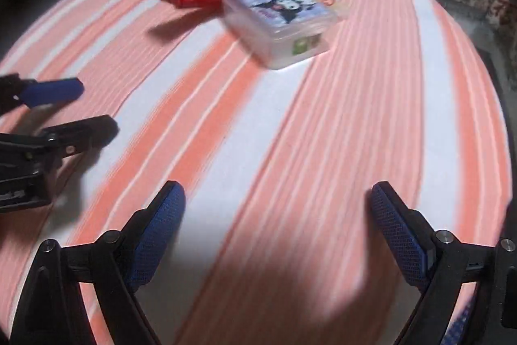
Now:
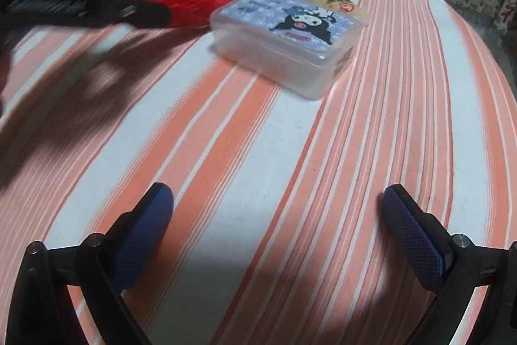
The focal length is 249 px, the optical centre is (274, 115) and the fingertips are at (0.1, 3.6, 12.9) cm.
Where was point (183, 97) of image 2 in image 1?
[177, 83]
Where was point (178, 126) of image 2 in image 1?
[171, 109]
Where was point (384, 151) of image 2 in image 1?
[356, 130]
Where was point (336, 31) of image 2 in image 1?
[303, 16]
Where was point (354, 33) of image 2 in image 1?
[324, 21]
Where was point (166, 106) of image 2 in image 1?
[161, 93]
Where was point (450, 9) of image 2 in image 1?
[434, 2]
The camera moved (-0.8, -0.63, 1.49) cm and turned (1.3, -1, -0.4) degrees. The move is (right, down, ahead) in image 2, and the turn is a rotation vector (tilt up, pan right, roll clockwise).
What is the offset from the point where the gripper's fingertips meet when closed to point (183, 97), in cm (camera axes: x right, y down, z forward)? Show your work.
In image 1: (177, 83)
Lens distortion: small
Corrected for the turn = (177, 83) rotated by (-1.3, 1, 0.4) degrees = (182, 88)
Shift in y = 88 − 97 = -9 px, too small to triangulate
Depth by eye ≈ 14.1 cm
Right of the camera ≈ -5.4 cm
Down from the camera ≈ -1.1 cm
From the fingertips = (right, down, depth) − fingertips = (-5.4, -1.1, 14.1) − (0.1, 3.6, 12.9) = (-5.5, -4.7, 1.2) cm
Is that point where the fingertips would close? no
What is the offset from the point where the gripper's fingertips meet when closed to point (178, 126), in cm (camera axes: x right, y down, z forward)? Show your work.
In image 1: (171, 109)
Lens distortion: too large to triangulate
Depth by eye ≈ 12.7 cm
Right of the camera ≈ -5.2 cm
Down from the camera ≈ 0.6 cm
From the fingertips = (right, down, depth) − fingertips = (-5.2, 0.6, 12.7) − (0.1, 3.6, 12.9) = (-5.3, -3.0, -0.2) cm
Is that point where the fingertips would close? no
